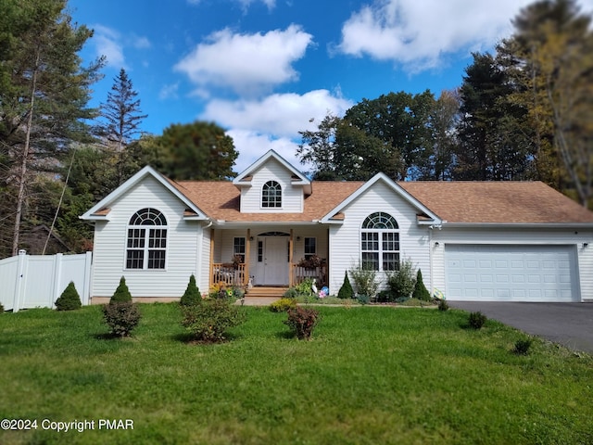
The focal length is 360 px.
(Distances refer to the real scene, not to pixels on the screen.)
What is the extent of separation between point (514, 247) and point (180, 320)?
1258 cm

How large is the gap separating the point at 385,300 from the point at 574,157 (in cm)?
1261

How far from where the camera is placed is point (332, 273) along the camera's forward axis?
1391cm

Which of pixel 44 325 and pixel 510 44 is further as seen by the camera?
pixel 44 325

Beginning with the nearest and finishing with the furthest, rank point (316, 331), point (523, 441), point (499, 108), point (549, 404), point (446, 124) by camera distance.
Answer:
1. point (523, 441)
2. point (549, 404)
3. point (316, 331)
4. point (499, 108)
5. point (446, 124)

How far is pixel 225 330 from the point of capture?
314 inches

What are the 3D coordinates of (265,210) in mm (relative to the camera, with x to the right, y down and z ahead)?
(-1340, -500, 15617)

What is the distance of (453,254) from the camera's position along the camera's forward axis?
47.2 ft

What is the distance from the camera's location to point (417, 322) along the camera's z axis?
944cm

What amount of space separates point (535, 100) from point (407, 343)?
6.58m

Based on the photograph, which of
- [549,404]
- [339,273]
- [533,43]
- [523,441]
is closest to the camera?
[533,43]

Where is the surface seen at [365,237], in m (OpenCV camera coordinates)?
(2.66, 0.59, 13.94)

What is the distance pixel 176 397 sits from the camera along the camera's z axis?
14.8ft

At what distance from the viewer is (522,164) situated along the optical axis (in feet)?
47.8

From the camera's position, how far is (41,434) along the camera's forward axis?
3.58 m

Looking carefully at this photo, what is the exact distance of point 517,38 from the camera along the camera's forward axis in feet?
4.73

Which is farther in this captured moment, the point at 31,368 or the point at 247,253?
the point at 247,253

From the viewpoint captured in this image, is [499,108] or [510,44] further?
[499,108]

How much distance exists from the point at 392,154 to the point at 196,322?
28.1 meters

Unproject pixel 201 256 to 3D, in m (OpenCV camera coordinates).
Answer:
(-3.54, 1.26, 13.47)

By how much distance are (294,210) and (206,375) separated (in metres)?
10.7

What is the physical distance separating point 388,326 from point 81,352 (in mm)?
6556

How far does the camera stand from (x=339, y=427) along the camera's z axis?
390 centimetres
